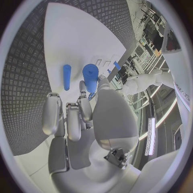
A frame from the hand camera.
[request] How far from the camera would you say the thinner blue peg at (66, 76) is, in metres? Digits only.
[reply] 0.088
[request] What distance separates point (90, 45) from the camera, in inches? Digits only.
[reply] 3.6
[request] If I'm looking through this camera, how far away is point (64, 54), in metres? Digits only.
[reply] 0.070
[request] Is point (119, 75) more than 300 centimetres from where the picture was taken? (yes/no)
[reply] no
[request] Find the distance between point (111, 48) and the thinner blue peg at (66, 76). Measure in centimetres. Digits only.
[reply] 15.8
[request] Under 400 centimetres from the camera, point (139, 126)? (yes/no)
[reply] yes
